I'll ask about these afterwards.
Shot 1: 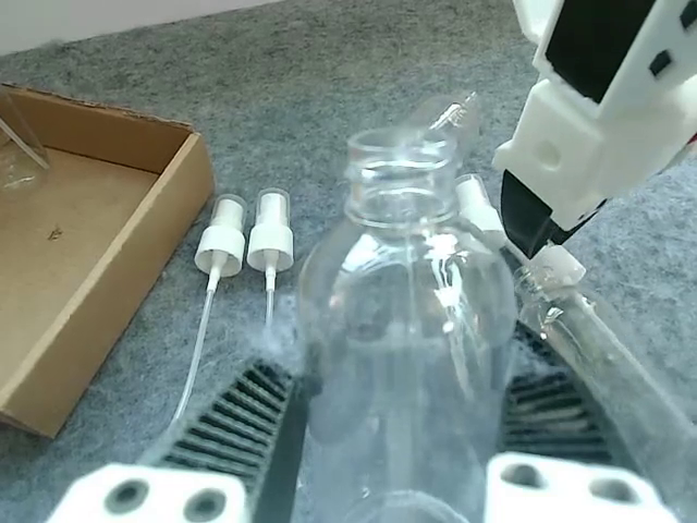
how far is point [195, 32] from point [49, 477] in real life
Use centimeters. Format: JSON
{"answer_cm": 31.5}
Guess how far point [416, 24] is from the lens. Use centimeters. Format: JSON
{"answer_cm": 37.7}
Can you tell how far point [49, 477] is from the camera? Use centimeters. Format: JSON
{"answer_cm": 19.8}
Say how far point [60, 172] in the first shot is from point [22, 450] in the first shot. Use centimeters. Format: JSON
{"answer_cm": 16.0}
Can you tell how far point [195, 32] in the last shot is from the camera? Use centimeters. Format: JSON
{"answer_cm": 37.5}
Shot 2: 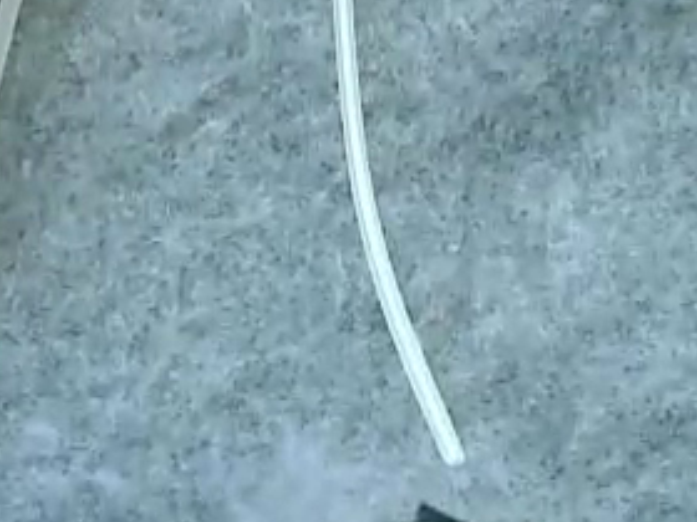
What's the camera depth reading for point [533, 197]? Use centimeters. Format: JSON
{"answer_cm": 17.2}
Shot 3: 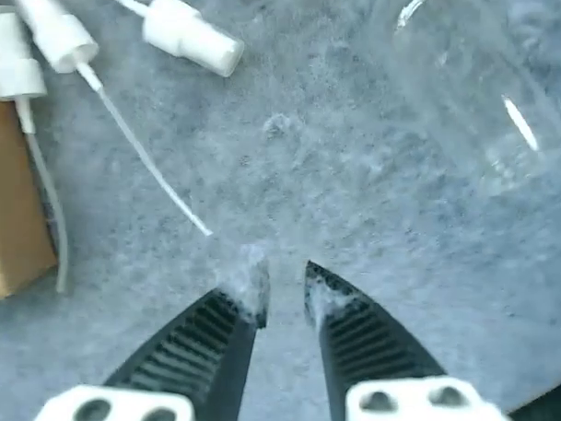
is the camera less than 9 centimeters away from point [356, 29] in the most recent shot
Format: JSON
{"answer": false}
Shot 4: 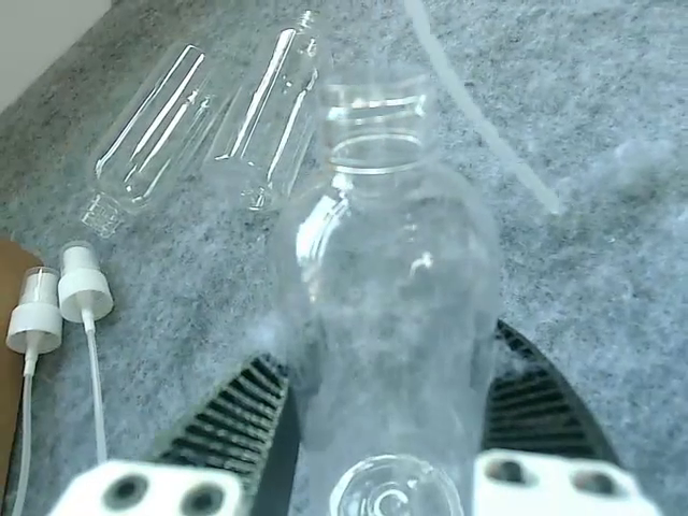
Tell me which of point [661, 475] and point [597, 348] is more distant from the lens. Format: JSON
{"answer": "point [597, 348]"}
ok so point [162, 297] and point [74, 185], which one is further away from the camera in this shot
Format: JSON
{"answer": "point [74, 185]"}
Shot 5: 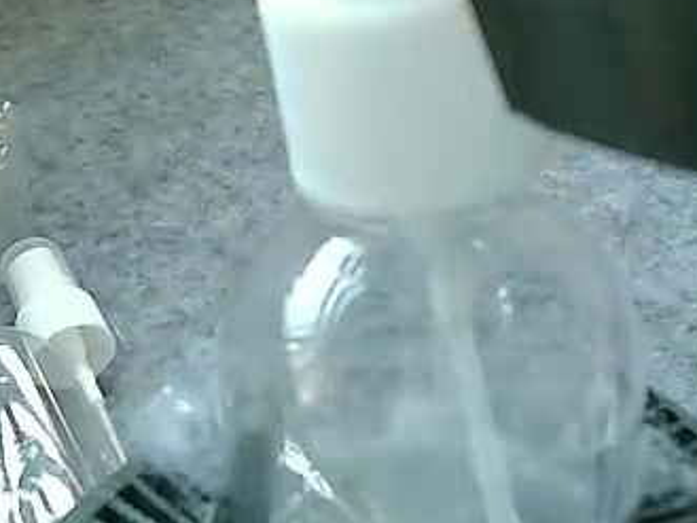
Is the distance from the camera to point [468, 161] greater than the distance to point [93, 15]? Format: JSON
{"answer": false}
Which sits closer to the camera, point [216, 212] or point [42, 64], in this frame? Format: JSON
{"answer": "point [216, 212]"}
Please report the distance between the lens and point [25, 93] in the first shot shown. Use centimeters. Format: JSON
{"answer_cm": 27.3}
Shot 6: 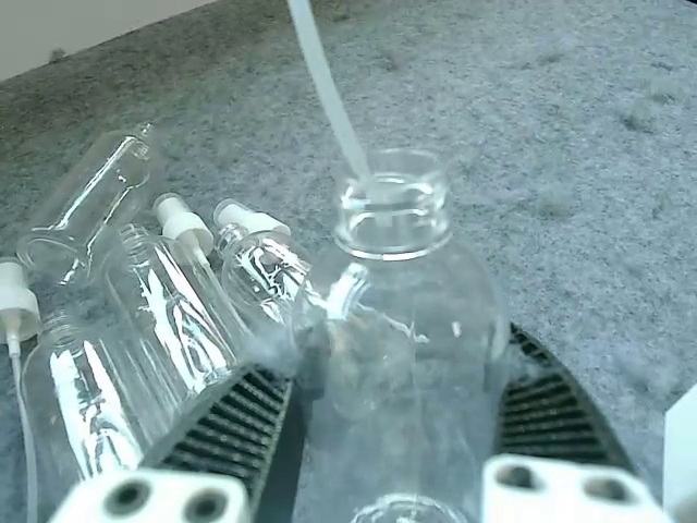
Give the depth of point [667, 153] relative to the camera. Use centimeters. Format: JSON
{"answer_cm": 31.8}
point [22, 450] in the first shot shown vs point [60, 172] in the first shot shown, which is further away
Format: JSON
{"answer": "point [60, 172] in the first shot shown"}
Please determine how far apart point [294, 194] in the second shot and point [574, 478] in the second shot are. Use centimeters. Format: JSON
{"answer_cm": 6.1}
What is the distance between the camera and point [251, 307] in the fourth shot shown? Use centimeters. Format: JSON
{"answer_cm": 21.5}
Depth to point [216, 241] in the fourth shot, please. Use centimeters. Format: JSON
{"answer_cm": 24.1}
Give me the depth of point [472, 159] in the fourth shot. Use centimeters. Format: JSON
{"answer_cm": 21.2}
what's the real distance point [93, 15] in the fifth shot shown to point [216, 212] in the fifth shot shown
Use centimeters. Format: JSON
{"answer_cm": 13.7}
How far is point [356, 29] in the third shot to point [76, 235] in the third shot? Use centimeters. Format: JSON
{"answer_cm": 18.4}
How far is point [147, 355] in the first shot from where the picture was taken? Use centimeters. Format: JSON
{"answer_cm": 22.7}
